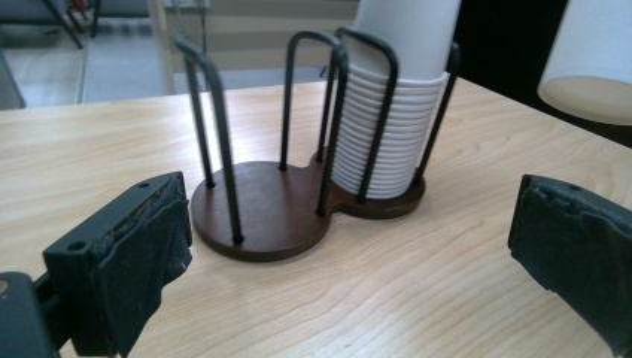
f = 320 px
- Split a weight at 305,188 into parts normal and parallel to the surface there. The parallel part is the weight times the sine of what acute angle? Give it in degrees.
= 1
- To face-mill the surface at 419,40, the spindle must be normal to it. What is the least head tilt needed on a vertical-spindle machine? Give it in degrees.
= 84
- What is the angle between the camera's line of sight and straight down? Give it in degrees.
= 55
